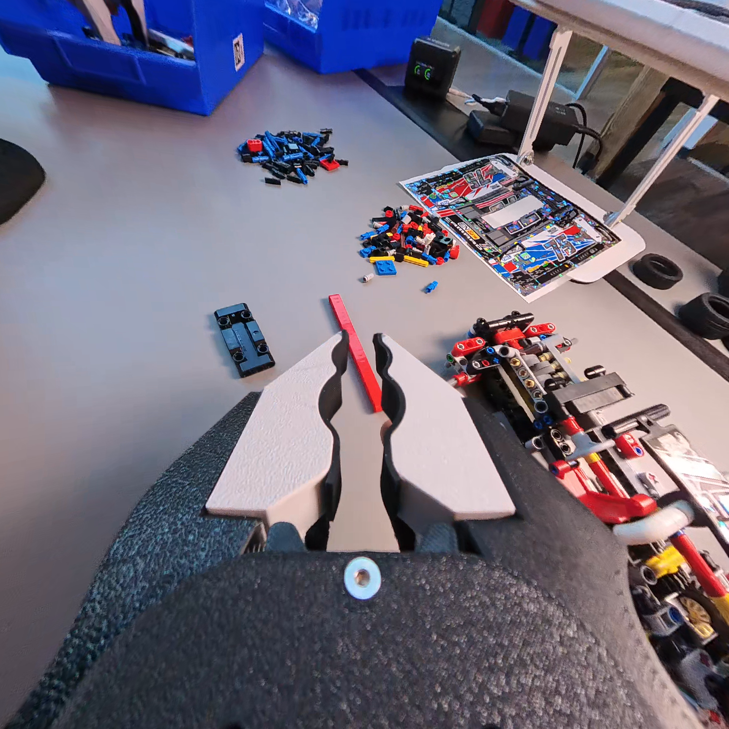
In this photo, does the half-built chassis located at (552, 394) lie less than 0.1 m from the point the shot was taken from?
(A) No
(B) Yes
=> (A) No
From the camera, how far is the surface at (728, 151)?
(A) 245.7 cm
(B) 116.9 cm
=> (A) 245.7 cm
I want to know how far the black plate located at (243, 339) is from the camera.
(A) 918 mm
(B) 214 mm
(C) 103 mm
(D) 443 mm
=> (B) 214 mm
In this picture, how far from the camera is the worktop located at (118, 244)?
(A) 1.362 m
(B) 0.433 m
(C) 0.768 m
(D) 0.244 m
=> (D) 0.244 m
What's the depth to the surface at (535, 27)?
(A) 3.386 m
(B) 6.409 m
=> (A) 3.386 m
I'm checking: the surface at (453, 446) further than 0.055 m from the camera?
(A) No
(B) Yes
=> (B) Yes
